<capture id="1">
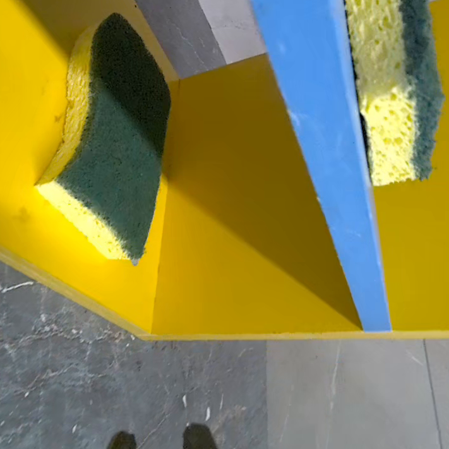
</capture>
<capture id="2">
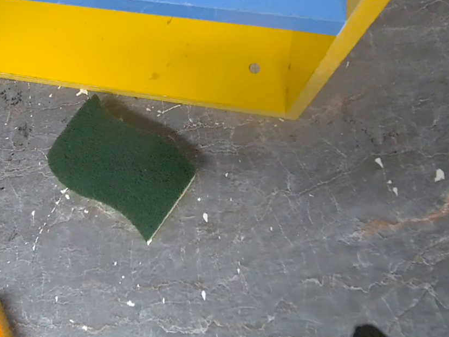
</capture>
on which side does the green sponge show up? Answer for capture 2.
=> Left.
